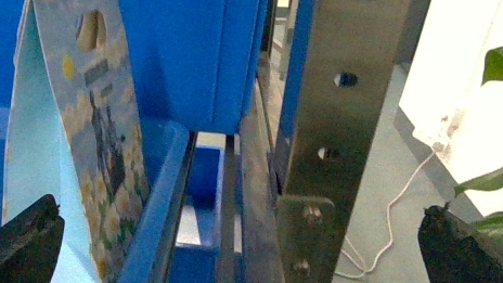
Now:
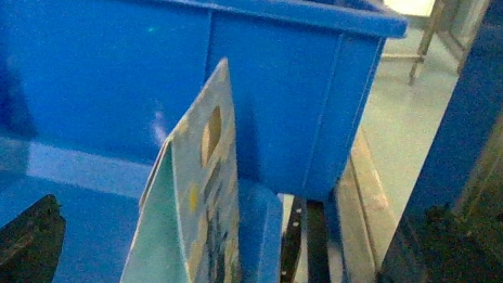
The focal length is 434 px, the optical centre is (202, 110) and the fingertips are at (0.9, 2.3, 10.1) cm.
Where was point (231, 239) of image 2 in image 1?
[131, 146]
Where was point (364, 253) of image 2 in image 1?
[260, 161]
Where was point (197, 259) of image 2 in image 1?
[77, 125]
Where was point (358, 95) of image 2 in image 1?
[250, 28]
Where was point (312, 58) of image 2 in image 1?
out of view
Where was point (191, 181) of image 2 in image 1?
[62, 49]
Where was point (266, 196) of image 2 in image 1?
[174, 127]
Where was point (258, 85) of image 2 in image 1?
[159, 25]
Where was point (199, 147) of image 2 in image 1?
[77, 31]
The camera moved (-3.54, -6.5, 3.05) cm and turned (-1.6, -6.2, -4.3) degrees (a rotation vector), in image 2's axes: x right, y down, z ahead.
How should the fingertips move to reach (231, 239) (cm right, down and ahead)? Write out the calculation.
Same point in image 1: (131, 146)
Lens distortion: small
Without the rotation = (131, 146) rotated by (1.6, 6.2, 4.3) degrees = (177, 130)
Disparity in y = 130 − 239 = -109 px
Pixels from centre = 130 − 110 = 20 px
Depth = (focal length × move down − pixels from centre × move ahead) / disparity = (434 × (-6.5) − 20 × 3.05) / (-109) = (-2821 − 61) / (-109) = -2882 / (-109) = 26.4 cm
Right of the camera = (x − centre x) × depth / focal length = (231 − 202) × 26.4 / 434 = 1.8 cm
Down from the camera = (y − centre y) × depth / focal length = (239 − 110) × 26.4 / 434 = 7.8 cm
Offset = (right, down, depth) − fingertips = (1.8, 7.8, 26.4) − (0.9, 2.3, 10.1) = (0.9, 5.5, 16.3) cm
Would closing now pinch that exact spot? no
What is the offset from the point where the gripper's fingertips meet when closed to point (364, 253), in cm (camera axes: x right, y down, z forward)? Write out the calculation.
Same point in image 1: (260, 161)
Lens distortion: small
Without the rotation = (260, 161) rotated by (1.6, 6.2, 4.3) degrees = (305, 156)
Disparity in y = 156 − 253 = -97 px
Pixels from centre = 156 − 110 = 46 px
Depth = (focal length × move down − pixels from centre × move ahead) / disparity = (434 × (-6.5) − 46 × 3.05) / (-97) = (-2821 − 140.3) / (-97) = -2961.3 / (-97) = 30.5 cm
Right of the camera = (x − centre x) × depth / focal length = (364 − 202) × 30.5 / 434 = 11.4 cm
Down from the camera = (y − centre y) × depth / focal length = (253 − 110) × 30.5 / 434 = 10.0 cm
Offset = (right, down, depth) − fingertips = (11.4, 10.0, 30.5) − (0.9, 2.3, 10.1) = (10.5, 7.7, 20.4) cm
Would closing now pinch that exact spot? no
